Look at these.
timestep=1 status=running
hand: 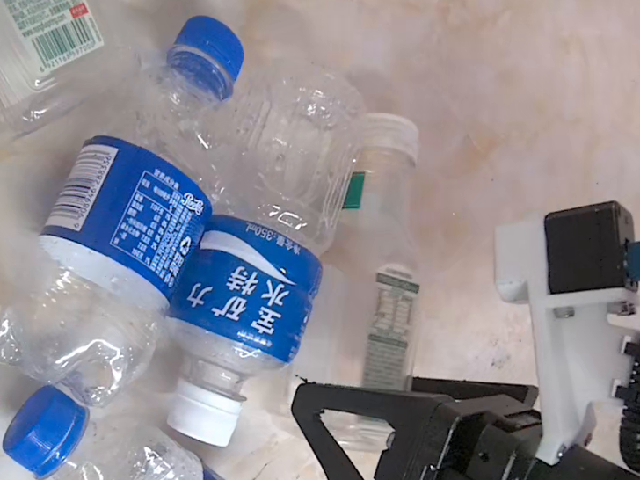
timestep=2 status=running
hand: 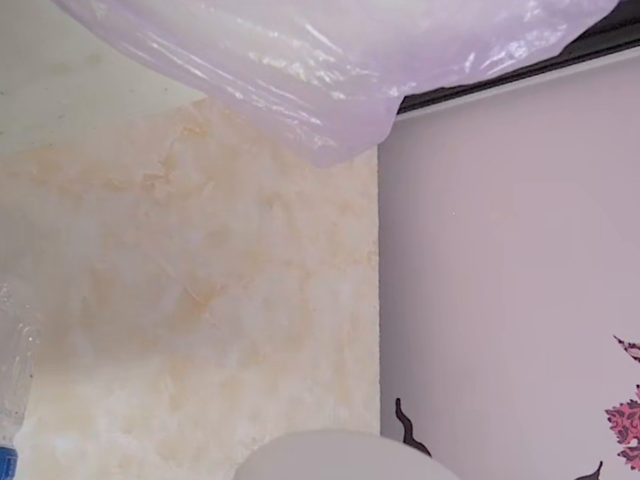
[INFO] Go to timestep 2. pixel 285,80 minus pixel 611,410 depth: -50 centimeters.
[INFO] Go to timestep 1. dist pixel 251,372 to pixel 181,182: 8 centimeters.
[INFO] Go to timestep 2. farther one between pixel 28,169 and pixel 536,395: Pixel 536,395.
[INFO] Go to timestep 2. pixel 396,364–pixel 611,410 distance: 24 centimeters.
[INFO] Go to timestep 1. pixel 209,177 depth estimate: 24 centimeters.
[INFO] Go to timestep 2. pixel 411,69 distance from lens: 15 centimeters.
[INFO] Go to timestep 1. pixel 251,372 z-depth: 25 centimeters.
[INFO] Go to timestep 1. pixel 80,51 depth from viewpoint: 20 centimeters.
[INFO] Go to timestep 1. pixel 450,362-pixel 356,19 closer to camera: Pixel 356,19.
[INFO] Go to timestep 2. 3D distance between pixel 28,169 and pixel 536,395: 58 centimeters.
